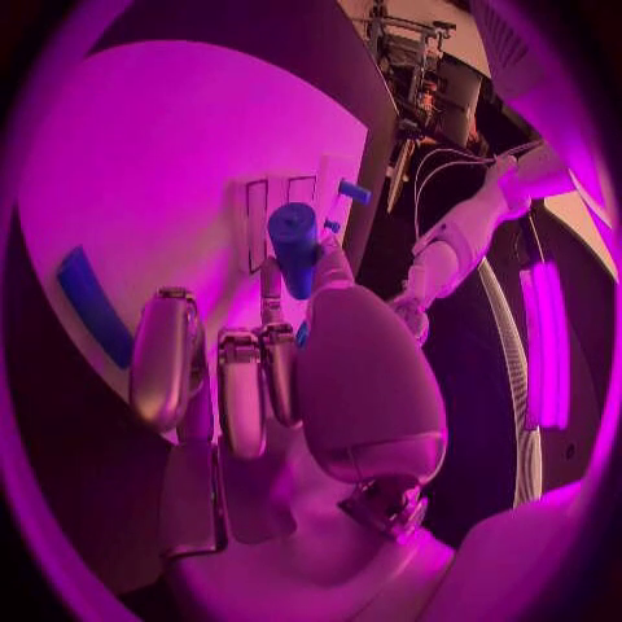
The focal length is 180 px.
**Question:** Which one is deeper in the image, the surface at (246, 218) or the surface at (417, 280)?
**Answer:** surface at (417, 280)

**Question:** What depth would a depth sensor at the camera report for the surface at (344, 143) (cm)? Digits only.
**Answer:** 19.2

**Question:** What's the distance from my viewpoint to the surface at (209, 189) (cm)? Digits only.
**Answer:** 8.4

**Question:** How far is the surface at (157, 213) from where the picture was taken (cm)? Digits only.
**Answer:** 6.3

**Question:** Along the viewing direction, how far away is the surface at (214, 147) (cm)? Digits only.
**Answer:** 7.4

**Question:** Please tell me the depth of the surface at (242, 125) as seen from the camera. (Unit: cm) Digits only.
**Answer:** 8.1

